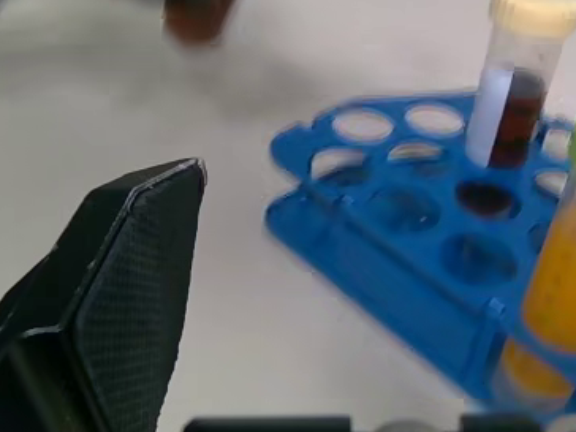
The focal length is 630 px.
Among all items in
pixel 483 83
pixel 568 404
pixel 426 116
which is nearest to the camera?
pixel 568 404

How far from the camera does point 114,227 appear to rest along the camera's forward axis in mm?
74

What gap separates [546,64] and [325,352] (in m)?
0.139

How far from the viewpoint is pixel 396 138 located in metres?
0.273

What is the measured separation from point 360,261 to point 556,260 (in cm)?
8.5

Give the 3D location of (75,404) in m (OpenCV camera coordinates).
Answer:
(-0.022, 0.019, 0.068)

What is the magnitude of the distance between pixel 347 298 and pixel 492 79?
108 millimetres

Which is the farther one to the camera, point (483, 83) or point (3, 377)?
point (483, 83)

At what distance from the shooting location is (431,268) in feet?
0.700

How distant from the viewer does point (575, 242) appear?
16.6cm

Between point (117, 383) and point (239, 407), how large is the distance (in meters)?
0.160

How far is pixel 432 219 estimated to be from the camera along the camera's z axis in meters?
0.240

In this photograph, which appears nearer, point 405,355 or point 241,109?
point 405,355

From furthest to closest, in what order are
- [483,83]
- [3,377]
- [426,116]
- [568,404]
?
[426,116], [483,83], [568,404], [3,377]

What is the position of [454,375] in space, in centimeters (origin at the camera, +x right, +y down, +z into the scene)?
(6.2, 5.9, 22.7)

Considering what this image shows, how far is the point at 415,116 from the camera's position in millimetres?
321

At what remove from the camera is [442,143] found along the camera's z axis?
0.271 meters

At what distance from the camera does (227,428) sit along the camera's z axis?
0.052 m

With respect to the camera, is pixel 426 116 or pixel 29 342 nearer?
pixel 29 342

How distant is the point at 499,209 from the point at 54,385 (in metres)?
0.212

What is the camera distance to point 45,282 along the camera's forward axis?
0.223 ft

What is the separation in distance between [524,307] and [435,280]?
0.031m

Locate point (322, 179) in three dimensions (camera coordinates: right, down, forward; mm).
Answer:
(15, -16, 269)
